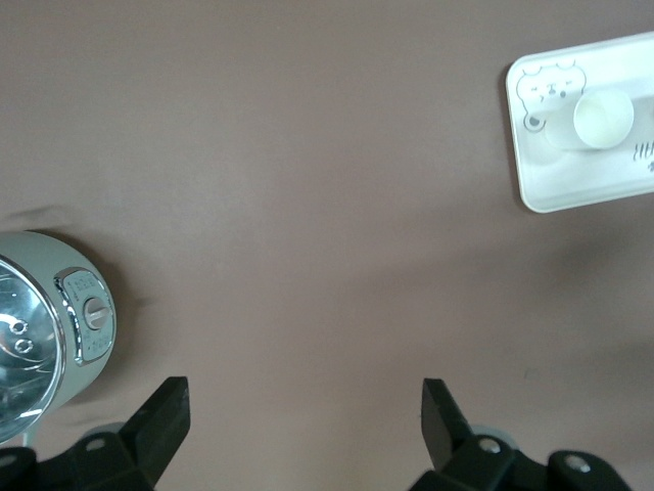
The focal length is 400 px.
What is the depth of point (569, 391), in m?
0.618
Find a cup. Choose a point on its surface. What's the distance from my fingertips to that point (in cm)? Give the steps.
Where the fingertips would meet: pixel (305, 399), depth ≈ 16.4 cm
Cup: pixel (598, 122), depth ≈ 49.6 cm
Forward = object depth − fingertip depth = 49.6 − 16.4 = 33.2 cm
Right of the fingertips ≈ 34.9 cm
Down from the fingertips ≈ -22.4 cm
Straight-line distance = √(forward² + right² + down²) = √(33.2² + 34.9² + (-22.4)²) = 53.1 cm
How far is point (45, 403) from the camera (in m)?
0.454
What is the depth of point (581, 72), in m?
0.564
